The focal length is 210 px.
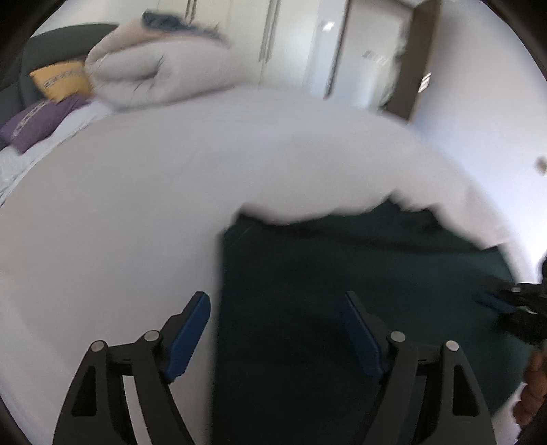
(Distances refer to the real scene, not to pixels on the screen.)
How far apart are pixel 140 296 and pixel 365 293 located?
0.184m

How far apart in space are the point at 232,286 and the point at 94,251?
0.156m

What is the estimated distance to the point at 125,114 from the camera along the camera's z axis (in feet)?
1.802

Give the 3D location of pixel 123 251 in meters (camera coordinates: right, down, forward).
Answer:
(-0.145, 0.016, 0.165)

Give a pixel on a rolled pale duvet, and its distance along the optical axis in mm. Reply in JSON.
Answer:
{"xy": [154, 79], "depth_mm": 585}

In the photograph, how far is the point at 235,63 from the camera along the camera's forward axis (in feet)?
2.959

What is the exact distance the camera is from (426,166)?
0.445m

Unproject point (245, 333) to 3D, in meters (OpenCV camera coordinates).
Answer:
(-0.018, 0.067, 0.130)

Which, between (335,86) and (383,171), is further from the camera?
(335,86)

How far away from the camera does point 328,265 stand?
17.3 cm

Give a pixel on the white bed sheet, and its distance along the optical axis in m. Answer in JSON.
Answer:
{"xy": [137, 205], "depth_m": 0.211}

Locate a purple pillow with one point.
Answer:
(38,120)

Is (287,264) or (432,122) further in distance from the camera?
(432,122)

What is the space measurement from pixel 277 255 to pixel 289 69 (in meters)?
2.605

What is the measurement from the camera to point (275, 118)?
50.0 centimetres

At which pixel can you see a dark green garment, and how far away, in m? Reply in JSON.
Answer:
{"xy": [359, 267], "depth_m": 0.174}

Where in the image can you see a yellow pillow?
(62, 82)

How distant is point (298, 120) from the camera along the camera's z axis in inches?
20.06

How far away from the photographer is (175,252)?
6.91 inches

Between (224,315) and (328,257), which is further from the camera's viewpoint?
(328,257)

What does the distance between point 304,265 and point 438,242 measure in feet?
0.672

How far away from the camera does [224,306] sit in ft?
0.469
